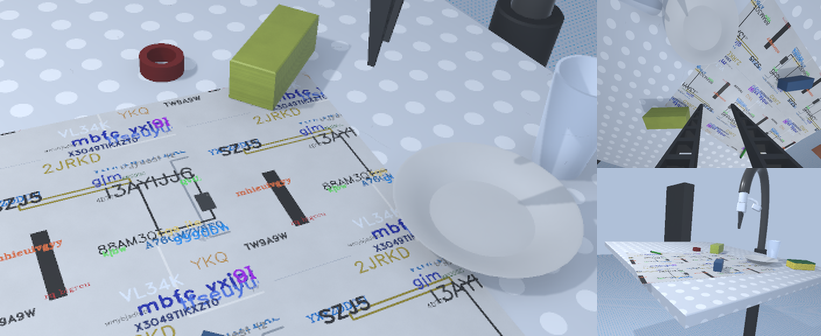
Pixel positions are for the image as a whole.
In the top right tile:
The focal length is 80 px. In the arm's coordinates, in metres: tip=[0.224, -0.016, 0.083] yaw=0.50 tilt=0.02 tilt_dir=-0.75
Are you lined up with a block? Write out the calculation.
Block: at (666, 117)
Spot straight below the gripper: (712, 75)
Error right in the image ≈ -0.141 m
Error up in the image ≈ -0.120 m
Image right, in the arm's axes = (cos(yaw), sin(yaw)) = (cos(0.50), sin(0.50)) = (0.878, 0.479)
Image up, in the arm's axes = (-sin(yaw), cos(yaw)) = (-0.479, 0.878)
Move = error right × image right + error up × image up = -0.141 × (0.878, 0.479) + (-0.120) × (-0.479, 0.878) = (-0.066, -0.173) m
New position = tip + move = (0.224, -0.016) + (-0.066, -0.173) = (0.158, -0.189) m
Length of the move = √((-0.066)² + (-0.173)²) = 0.185 m
Lined up (within 0.02 m)? 0.185 ≥ 0.02, so no
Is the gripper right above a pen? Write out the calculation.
Pen: at (743, 153)
Spot straight below the gripper: (712, 75)
Error right in the image ≈ 0.143 m
Error up in the image ≈ -0.374 m
Image right, in the arm's axes = (cos(yaw), sin(yaw)) = (cos(0.50), sin(0.50)) = (0.878, 0.479)
Image up, in the arm's axes = (-sin(yaw), cos(yaw)) = (-0.479, 0.878)
Move = error right × image right + error up × image up = 0.143 × (0.878, 0.479) + (-0.374) × (-0.479, 0.878) = (0.305, -0.260) m
New position = tip + move = (0.224, -0.016) + (0.305, -0.260) = (0.529, -0.276) m
Length of the move = √(0.305² + (-0.260)²) = 0.401 m
Lined up (within 0.02 m)? 0.401 ≥ 0.02, so no
